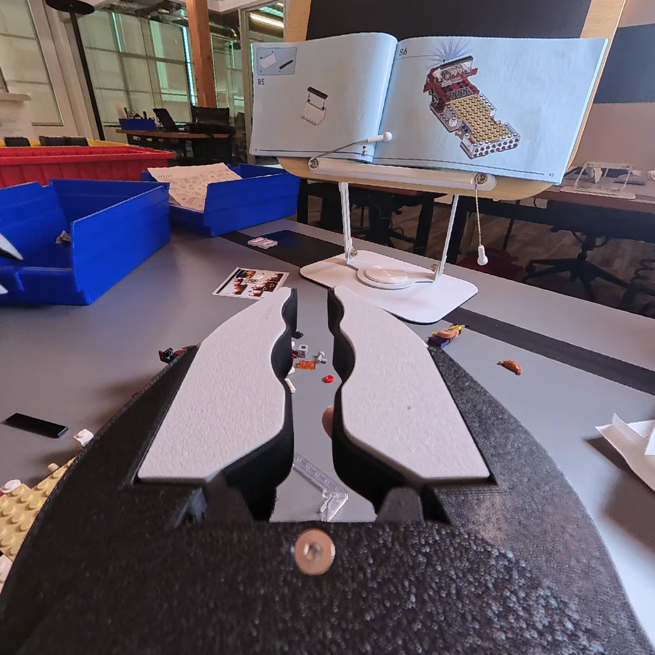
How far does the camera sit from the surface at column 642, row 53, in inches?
about 43.0 inches

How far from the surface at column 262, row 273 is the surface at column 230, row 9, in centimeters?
about 631.4 centimeters

